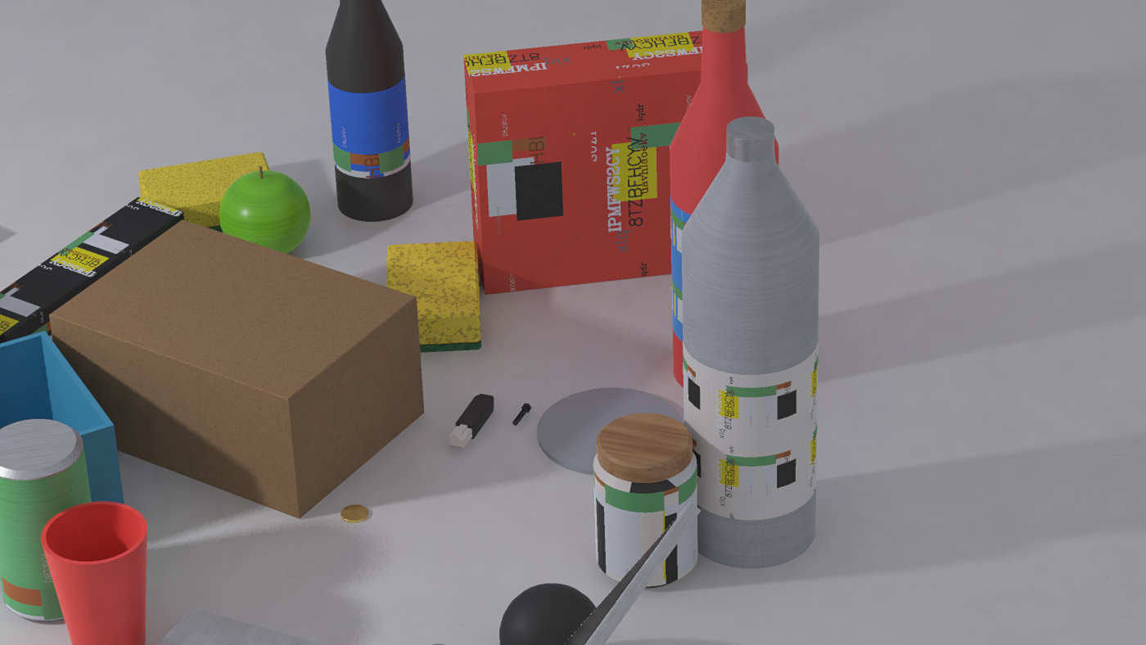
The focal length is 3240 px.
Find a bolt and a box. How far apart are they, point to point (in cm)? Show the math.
Bolt: pixel (521, 413), depth: about 230.8 cm
Box: pixel (575, 158), depth: about 239.9 cm
Gap in the image plane: about 19.0 cm
Depth gap = 239.9 - 230.8 = 9.1 cm
Distance = sqrt(gap in the image plane^2 + depth gap^2) = sqrt(19.0^2 + 9.1^2) = 21.1 cm
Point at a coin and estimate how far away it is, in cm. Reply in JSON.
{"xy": [354, 513], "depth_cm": 221.7}
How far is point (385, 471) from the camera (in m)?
2.262
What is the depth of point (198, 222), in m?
2.528
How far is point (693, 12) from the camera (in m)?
2.828
